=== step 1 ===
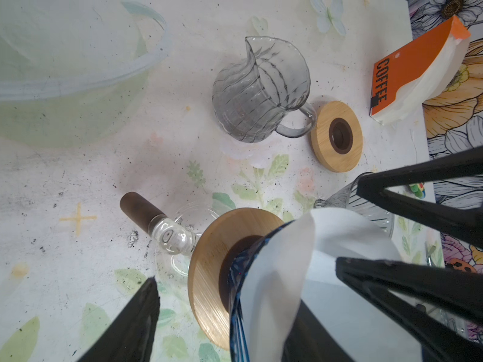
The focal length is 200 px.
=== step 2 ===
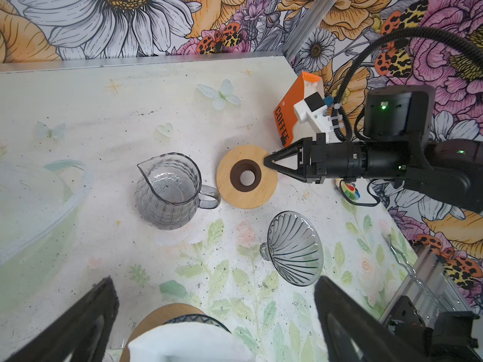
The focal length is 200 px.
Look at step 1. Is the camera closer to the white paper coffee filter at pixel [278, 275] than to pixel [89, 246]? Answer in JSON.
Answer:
{"answer": true}
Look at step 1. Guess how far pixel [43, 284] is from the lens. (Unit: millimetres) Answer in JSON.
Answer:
{"answer_mm": 183}
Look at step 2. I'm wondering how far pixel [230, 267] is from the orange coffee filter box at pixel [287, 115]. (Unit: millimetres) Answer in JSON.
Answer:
{"answer_mm": 364}
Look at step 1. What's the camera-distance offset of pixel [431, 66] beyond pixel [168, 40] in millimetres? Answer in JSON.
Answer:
{"answer_mm": 140}
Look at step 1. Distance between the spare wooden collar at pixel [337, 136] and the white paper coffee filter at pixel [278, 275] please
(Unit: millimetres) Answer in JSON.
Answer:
{"answer_mm": 358}
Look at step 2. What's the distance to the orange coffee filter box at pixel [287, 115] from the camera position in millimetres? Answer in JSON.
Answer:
{"answer_mm": 529}
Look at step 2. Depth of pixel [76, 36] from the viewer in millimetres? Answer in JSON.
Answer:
{"answer_mm": 356}
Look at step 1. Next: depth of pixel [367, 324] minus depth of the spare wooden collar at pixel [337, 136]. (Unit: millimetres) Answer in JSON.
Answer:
{"answer_mm": -266}
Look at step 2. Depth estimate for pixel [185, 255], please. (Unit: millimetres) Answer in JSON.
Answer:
{"answer_mm": 341}
